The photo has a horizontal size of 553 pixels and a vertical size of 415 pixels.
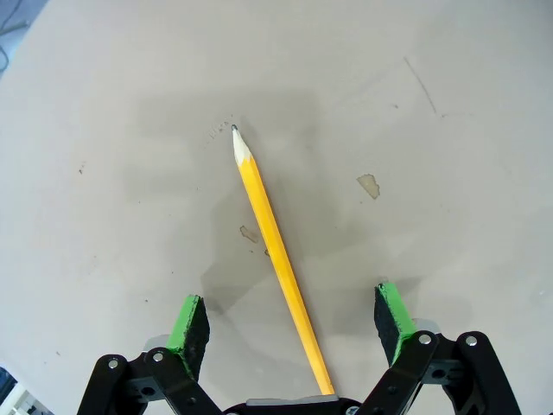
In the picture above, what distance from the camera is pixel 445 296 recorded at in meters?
0.15

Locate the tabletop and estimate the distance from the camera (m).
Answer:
(449, 156), 0.127 m

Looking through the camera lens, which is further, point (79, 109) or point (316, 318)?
point (316, 318)

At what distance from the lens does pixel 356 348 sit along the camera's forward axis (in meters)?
0.16

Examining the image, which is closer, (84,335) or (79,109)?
(79,109)

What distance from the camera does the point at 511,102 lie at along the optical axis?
11.7 cm

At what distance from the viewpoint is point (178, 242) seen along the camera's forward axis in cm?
14.5

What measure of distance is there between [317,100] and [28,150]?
6.09 inches

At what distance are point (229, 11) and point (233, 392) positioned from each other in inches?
8.31

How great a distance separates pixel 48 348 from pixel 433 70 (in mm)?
304

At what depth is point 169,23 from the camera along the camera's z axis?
11.4cm

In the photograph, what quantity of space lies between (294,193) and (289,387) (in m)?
0.12

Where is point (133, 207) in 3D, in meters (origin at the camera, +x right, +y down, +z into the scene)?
(-0.069, -0.002, 0.141)

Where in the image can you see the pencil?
(269, 243)

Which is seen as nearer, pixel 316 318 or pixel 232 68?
pixel 232 68

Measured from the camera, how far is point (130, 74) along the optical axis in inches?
4.77

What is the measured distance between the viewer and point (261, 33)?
0.12 m

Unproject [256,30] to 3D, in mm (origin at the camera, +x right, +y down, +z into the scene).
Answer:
(-8, -75, 115)

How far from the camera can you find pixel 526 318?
15.5 cm
